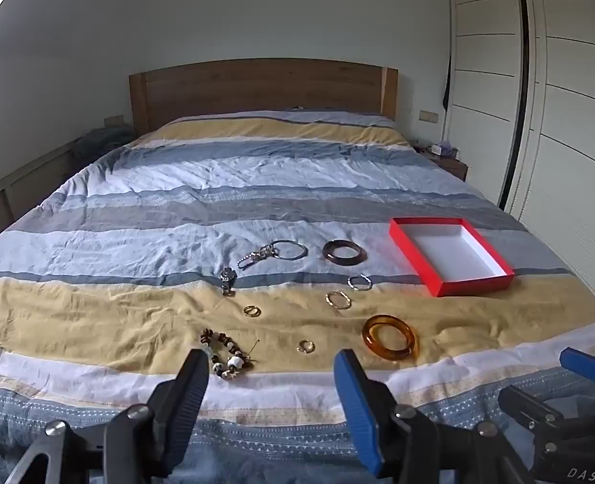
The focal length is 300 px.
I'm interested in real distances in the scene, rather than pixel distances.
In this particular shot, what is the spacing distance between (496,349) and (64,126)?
237.6cm

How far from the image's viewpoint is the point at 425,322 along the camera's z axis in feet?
1.297

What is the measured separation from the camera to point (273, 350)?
13.29 inches

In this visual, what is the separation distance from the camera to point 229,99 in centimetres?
178.6

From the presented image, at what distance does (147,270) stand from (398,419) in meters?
0.486

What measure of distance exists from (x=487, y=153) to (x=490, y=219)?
1225mm

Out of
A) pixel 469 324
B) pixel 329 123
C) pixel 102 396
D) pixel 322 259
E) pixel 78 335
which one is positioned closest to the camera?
pixel 102 396

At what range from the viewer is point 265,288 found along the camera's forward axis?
44.6 cm

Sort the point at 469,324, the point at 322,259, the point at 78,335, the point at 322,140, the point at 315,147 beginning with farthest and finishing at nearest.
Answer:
the point at 322,140 > the point at 315,147 > the point at 322,259 > the point at 469,324 > the point at 78,335

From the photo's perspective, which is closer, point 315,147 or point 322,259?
point 322,259

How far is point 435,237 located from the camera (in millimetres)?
614

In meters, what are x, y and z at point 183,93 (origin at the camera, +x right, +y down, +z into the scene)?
(-0.740, -1.037, 1.724)

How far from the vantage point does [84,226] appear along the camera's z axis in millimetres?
599

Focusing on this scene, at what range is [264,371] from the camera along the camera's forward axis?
0.310 metres

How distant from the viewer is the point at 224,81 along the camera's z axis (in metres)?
1.727

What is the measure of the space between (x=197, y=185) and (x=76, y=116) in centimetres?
165.6

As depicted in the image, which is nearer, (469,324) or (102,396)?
(102,396)

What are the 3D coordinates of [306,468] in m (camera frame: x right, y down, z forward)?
(0.013, 0.198, 0.204)

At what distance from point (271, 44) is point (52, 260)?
1869mm

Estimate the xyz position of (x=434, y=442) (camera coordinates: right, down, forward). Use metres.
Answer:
(0.038, 0.051, 0.058)

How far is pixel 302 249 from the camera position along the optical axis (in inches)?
21.73

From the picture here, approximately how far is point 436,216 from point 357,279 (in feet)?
1.245

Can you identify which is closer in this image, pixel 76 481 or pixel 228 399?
pixel 76 481
